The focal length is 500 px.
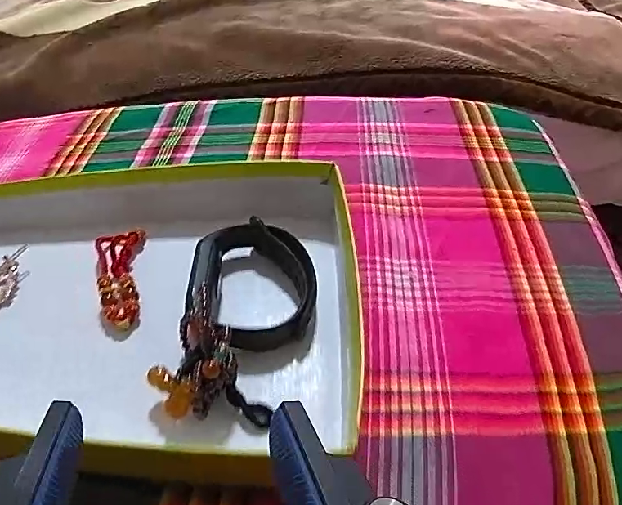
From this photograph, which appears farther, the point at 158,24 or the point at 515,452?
the point at 158,24

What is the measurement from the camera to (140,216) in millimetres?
259

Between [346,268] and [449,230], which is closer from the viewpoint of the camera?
[346,268]

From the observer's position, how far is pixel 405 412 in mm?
183

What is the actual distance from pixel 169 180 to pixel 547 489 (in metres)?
0.225

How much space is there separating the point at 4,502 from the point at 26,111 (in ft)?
2.348

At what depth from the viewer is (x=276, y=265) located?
0.781 ft

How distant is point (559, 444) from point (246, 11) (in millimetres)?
762

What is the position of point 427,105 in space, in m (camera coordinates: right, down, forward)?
(0.091, -0.108, 0.360)

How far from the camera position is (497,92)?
0.617 m

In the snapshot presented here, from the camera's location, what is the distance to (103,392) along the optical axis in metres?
0.184

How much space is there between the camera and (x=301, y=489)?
90 mm

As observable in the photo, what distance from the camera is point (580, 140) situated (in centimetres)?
64.0

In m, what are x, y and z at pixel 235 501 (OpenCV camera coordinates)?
(-0.022, 0.085, 0.156)

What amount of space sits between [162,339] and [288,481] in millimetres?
123

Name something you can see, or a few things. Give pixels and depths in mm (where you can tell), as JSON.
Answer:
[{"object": "black band", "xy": [258, 285]}, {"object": "red knot charm", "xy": [119, 277], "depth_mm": 219}]

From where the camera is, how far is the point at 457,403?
18.5cm
